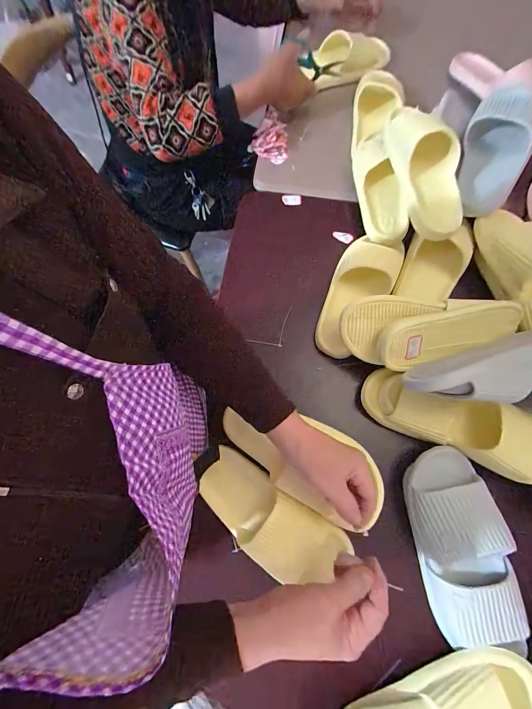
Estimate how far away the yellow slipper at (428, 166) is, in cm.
51.1
